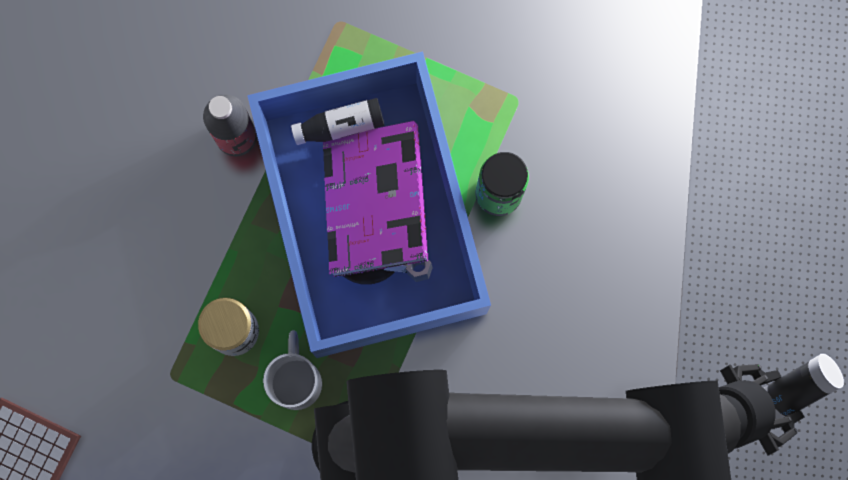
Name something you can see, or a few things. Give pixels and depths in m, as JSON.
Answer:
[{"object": "nut", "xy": [419, 275], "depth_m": 1.987}, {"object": "can", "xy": [228, 327], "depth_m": 1.967}]

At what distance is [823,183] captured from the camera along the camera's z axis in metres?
2.991

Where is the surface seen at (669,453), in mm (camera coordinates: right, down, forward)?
(255, 222, 1454)

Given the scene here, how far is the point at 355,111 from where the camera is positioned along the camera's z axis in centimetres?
202.0

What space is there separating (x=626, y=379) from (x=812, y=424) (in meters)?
0.999

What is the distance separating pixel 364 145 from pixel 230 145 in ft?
0.645

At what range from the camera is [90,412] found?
2058mm

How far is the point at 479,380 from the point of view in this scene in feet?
6.786

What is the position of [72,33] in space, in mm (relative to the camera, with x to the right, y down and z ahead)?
(-539, -317, 2148)

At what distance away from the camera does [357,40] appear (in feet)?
7.045

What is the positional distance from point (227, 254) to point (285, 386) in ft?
0.710

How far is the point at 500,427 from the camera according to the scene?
1.386m

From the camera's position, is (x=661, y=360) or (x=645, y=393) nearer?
(x=645, y=393)

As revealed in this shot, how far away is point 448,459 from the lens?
1358 mm

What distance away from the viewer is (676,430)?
1.454 meters

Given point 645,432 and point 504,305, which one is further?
point 504,305

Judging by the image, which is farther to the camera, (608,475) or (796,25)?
(796,25)
